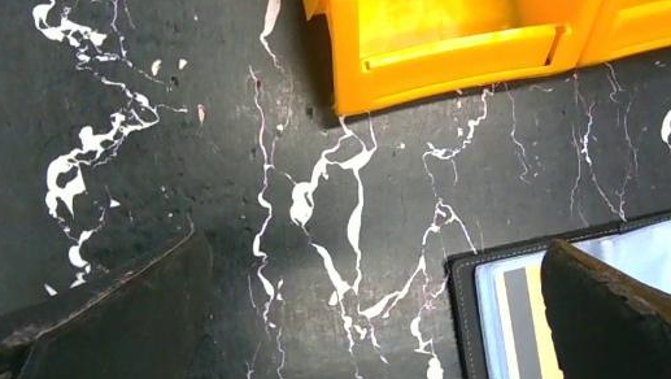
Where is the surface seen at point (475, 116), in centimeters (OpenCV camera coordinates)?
(7.4, -3.8, 28.8)

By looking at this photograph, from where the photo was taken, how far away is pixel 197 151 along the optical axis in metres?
0.268

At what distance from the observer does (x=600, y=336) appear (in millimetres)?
106

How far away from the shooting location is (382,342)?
28.3 centimetres

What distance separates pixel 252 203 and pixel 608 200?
193 mm

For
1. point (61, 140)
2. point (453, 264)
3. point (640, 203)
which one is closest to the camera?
point (61, 140)

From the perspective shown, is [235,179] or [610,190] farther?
[610,190]

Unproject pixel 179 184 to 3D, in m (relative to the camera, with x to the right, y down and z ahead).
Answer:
(-0.071, -0.002, 0.267)

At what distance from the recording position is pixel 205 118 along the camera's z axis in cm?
26.8

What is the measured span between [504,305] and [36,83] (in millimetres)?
244

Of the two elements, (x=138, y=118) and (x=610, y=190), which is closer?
(x=138, y=118)

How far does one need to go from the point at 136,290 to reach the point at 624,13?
0.801 ft

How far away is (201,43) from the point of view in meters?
0.267

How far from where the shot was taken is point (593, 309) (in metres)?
0.109

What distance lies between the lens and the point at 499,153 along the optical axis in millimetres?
290

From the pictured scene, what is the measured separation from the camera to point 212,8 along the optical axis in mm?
267

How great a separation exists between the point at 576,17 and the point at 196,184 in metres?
0.189

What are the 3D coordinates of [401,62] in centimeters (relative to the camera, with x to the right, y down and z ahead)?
(2.8, -5.3, 23.5)

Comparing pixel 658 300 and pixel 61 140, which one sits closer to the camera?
pixel 658 300

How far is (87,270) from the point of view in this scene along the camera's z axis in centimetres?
26.2

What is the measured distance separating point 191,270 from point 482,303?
0.595 feet

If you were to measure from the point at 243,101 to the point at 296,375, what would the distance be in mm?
135

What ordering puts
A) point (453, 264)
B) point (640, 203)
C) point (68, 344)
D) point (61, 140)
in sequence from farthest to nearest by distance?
point (640, 203)
point (453, 264)
point (61, 140)
point (68, 344)
